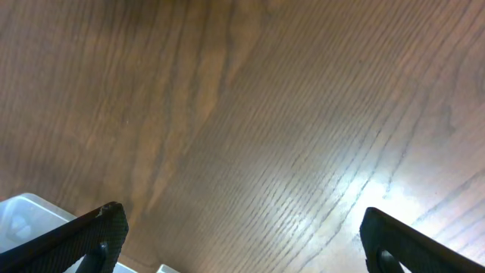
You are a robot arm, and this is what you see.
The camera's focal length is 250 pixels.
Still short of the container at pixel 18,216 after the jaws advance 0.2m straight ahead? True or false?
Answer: false
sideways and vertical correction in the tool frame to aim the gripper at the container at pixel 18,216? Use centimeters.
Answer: 24 to the left; 12 down
